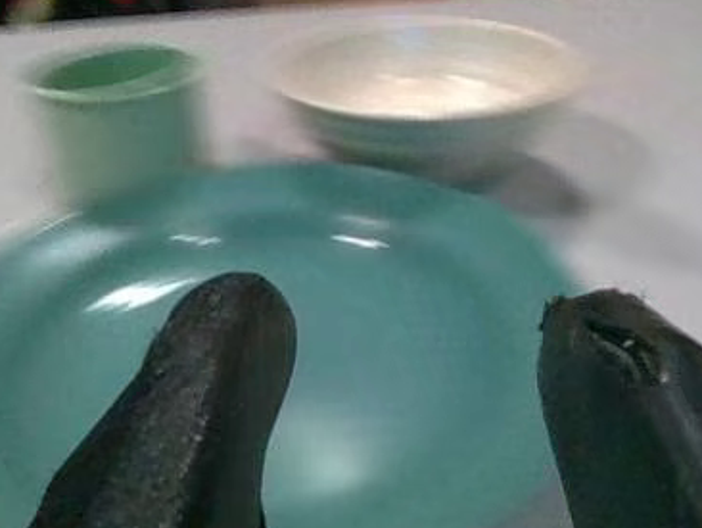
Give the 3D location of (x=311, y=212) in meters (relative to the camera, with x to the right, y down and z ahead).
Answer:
(-0.018, -0.023, 0.347)

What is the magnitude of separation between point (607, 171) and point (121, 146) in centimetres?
24.6

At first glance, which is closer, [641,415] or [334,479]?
[641,415]

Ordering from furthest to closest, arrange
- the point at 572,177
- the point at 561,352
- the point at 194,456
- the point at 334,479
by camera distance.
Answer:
the point at 572,177 > the point at 334,479 > the point at 561,352 > the point at 194,456

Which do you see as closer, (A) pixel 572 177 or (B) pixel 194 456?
(B) pixel 194 456

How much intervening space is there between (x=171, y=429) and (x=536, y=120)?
31.1 cm

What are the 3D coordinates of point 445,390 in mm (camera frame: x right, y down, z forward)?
(32, 43, 260)

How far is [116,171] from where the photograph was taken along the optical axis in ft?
1.15

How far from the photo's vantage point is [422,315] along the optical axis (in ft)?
0.97

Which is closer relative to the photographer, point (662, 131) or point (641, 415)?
point (641, 415)

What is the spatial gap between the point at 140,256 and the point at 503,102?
0.707 ft

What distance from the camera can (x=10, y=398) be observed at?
25.6 cm

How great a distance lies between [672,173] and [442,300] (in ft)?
0.59

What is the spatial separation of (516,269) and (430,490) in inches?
4.10

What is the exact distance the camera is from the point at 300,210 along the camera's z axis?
1.140 ft

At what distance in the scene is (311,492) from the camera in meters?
0.23

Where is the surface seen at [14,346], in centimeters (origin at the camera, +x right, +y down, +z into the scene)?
(-12.0, 3.0, 27.5)

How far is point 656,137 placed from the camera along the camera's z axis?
1.438 ft

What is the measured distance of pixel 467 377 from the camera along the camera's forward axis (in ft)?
0.86

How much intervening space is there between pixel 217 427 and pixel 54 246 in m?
0.27

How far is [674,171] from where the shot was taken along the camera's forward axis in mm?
405

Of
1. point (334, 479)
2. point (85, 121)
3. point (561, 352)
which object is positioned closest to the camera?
point (561, 352)

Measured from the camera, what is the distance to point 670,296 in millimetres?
316
